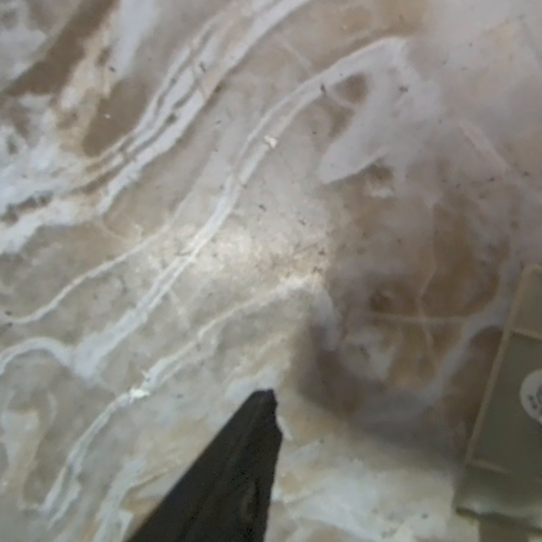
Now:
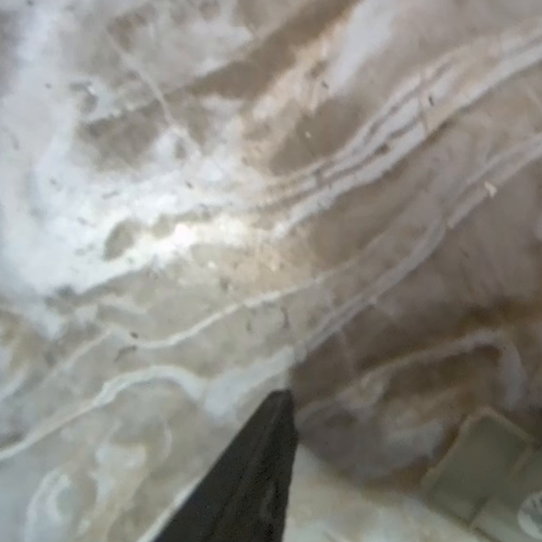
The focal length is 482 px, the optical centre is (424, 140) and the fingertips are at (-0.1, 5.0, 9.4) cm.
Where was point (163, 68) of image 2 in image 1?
out of view
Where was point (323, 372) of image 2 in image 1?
[164, 330]
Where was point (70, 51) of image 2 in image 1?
out of view
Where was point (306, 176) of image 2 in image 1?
[114, 154]
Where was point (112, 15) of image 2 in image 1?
out of view
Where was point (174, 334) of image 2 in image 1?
[39, 309]
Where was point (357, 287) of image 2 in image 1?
[175, 249]
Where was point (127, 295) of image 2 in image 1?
out of view
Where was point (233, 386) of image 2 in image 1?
[94, 350]
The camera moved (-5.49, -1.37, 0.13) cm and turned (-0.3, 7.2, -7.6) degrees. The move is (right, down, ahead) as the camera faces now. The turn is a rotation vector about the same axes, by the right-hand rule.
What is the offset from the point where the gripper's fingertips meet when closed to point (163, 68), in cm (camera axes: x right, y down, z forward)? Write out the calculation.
Match in image 1: out of view, so can't triangulate
Depth by eye ≈ 8.8 cm
Right of the camera = (x - centre x) * depth / focal length = (163 - 424) * 8.8 / 482 = -4.8 cm
Down from the camera = (y - centre y) * depth / focal length = (68 - 140) * 8.8 / 482 = -1.3 cm
From the fingertips = (right, down, depth) - fingertips = (-4.8, -1.3, 8.8) - (-0.1, 5.0, 9.4) = (-4.7, -6.3, -0.6) cm
Would the fingertips close on that exact spot? no
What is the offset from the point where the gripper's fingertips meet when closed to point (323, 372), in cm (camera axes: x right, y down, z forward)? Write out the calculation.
Match in image 1: (164, 330)
Lens distortion: small
Corrected for the turn = (164, 330) rotated by (0.3, -7.2, 7.6) degrees = (55, 300)
Disparity in x = 55 - 323 = -268 px
Pixels from centre = 55 - 424 = -369 px
Depth = (focal length * move right - pixels from centre * move ahead) / disparity = (482 * (-5.49) - (-369) * 0.13) / (-268) = (-2646.18 - (-47.97)) / (-268) = -2598.21 / (-268) = 9.7 cm
Right of the camera ≈ -2.0 cm
Down from the camera ≈ 4.4 cm
From the fingertips = (right, down, depth) - fingertips = (-2.0, 4.4, 9.7) - (-0.1, 5.0, 9.4) = (-1.9, -0.6, 0.3) cm
Would the fingertips close on that exact spot? maybe
